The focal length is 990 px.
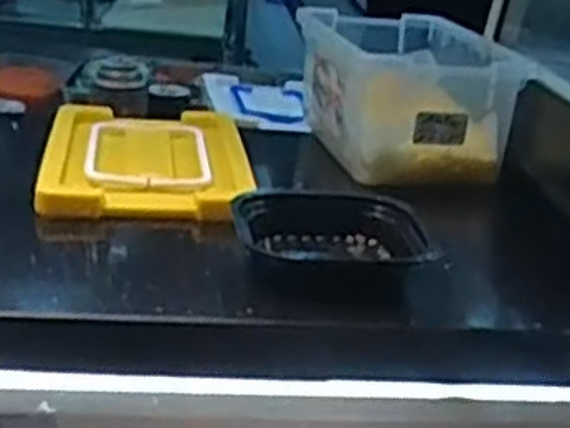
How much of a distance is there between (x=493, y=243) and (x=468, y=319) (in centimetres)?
10.2

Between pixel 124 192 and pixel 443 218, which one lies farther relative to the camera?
pixel 443 218

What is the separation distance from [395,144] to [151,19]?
1.87 metres

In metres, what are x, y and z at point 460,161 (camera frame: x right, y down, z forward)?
(0.156, -0.047, 0.872)

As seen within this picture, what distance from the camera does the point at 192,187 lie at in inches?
31.24

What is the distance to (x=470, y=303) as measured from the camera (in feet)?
3.34

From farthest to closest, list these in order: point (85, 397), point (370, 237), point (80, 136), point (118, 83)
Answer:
point (118, 83), point (80, 136), point (370, 237), point (85, 397)

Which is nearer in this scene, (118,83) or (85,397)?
(85,397)

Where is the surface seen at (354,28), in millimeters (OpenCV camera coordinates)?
(78, -209, 1112)

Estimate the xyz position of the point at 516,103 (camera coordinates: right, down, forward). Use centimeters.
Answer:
(20.4, -9.8, 86.1)

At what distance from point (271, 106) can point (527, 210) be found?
16.64 inches

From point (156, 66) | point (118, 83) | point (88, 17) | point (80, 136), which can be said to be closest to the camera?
point (80, 136)

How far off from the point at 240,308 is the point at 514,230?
378 mm

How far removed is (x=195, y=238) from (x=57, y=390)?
0.17 meters

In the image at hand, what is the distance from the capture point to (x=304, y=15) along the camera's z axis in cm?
103.0

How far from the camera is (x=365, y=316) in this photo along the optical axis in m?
0.62

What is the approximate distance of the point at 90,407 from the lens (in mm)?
634

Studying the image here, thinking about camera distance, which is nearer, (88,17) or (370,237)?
(370,237)

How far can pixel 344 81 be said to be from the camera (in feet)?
2.95

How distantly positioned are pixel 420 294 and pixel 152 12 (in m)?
1.74

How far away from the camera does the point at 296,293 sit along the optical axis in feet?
2.09

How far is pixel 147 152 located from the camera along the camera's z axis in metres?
0.88

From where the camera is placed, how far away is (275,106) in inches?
47.74
